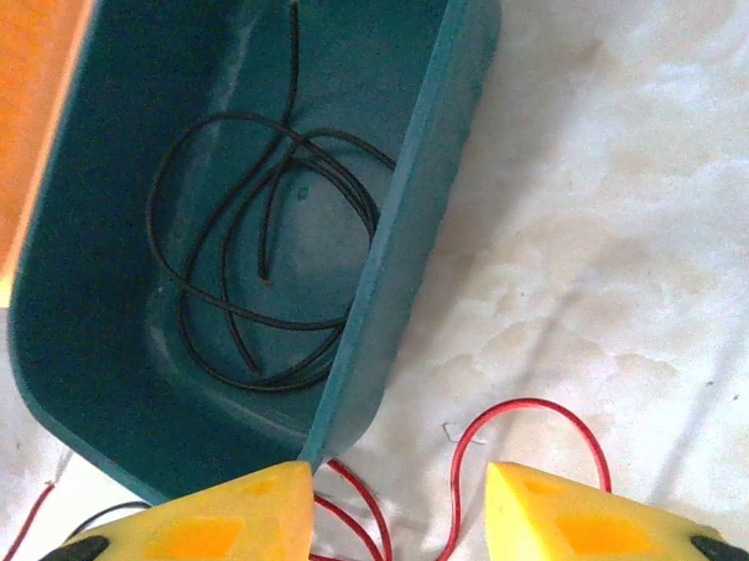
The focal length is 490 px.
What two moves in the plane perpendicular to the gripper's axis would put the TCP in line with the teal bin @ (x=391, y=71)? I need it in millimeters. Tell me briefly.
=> 2 millimetres left and 71 millimetres up.
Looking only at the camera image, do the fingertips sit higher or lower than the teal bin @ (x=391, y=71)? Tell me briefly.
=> In the camera image, the fingertips appear lower than the teal bin @ (x=391, y=71).
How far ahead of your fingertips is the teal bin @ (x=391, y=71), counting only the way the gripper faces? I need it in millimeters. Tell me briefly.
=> 166 millimetres more.
